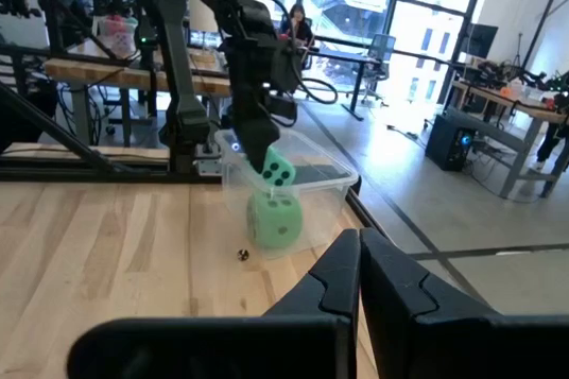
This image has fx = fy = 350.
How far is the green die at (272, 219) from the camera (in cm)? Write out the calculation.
True size ≈ 9.1 cm
Endpoints: (247, 219), (302, 219)
Size in the image = 302 − 247 = 55 px
Depth = focal length × true size / size in the image = 350 × 9.1 / 55 = 57.9 cm
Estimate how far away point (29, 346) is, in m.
0.382
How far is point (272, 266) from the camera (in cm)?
57.7
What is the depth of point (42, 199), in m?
0.616
